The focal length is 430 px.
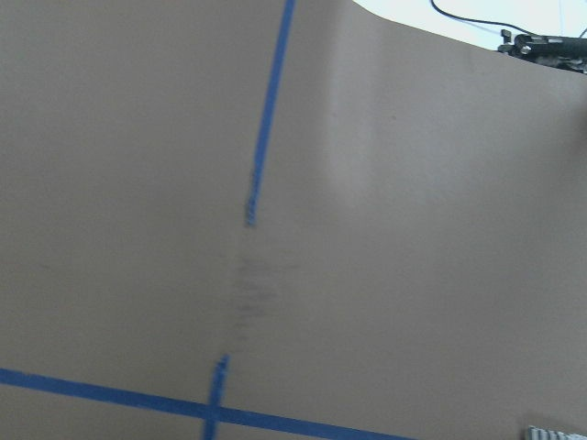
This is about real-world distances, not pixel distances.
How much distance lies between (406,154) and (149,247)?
0.25 meters

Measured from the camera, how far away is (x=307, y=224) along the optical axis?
1.214ft

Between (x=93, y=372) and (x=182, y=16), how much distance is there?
325 mm

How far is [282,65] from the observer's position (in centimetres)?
41.3

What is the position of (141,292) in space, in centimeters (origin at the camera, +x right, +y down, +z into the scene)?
(-11.8, 5.4, 33.0)

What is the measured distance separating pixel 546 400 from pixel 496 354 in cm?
5.5

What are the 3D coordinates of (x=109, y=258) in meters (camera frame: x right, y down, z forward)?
(-0.144, 0.028, 0.333)

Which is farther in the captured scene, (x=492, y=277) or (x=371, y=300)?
(x=492, y=277)

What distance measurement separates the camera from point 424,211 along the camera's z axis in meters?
0.39

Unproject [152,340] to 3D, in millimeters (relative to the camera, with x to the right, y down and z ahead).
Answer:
(-106, 89, 321)

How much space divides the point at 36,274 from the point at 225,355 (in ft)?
0.51

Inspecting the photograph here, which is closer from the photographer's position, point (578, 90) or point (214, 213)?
point (214, 213)

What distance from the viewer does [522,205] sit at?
416 millimetres

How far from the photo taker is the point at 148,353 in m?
0.32

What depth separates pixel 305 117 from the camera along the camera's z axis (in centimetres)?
40.1

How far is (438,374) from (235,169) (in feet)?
0.80

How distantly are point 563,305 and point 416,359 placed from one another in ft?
0.51

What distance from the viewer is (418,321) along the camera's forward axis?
0.36 metres

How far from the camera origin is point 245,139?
1.256 ft

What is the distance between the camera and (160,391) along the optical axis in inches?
12.28

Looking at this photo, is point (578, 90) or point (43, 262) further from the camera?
point (578, 90)

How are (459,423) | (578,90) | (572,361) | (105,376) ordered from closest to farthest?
(105,376) → (459,423) → (572,361) → (578,90)

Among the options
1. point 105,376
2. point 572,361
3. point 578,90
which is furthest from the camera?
point 578,90
